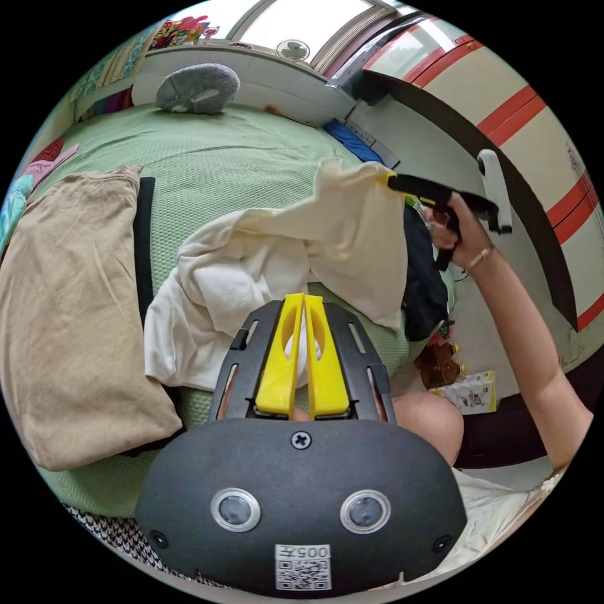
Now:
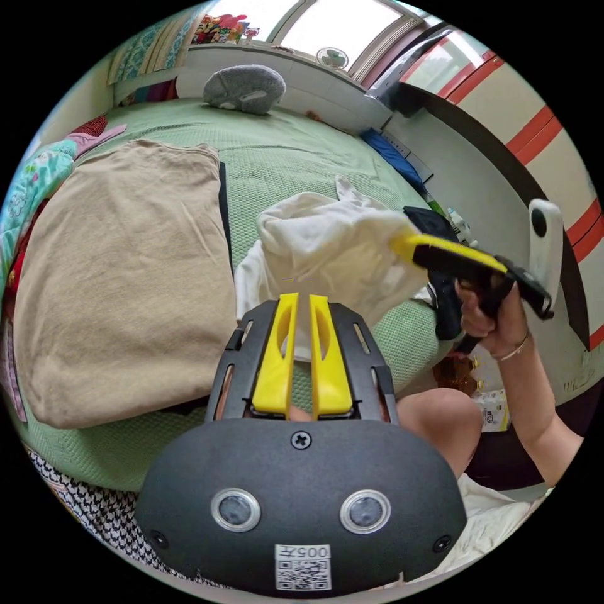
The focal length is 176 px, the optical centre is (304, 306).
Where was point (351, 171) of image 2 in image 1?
[306, 164]
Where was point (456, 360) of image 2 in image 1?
[436, 347]
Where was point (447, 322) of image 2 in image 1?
[418, 321]
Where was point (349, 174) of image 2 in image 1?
[303, 168]
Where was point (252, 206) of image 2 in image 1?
[181, 223]
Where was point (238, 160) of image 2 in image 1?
[174, 170]
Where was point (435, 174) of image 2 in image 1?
[402, 161]
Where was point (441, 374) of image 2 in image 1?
[423, 362]
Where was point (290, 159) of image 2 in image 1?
[234, 159]
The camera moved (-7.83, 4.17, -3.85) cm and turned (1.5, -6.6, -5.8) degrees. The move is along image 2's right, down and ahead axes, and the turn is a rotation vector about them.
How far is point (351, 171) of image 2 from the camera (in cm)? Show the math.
Same point in image 1: (306, 164)
Lens distortion: too large to triangulate
Depth ≈ 64.4 cm
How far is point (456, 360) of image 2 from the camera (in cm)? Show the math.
Same point in image 1: (436, 347)
Lens distortion: too large to triangulate
Depth ≈ 113.5 cm
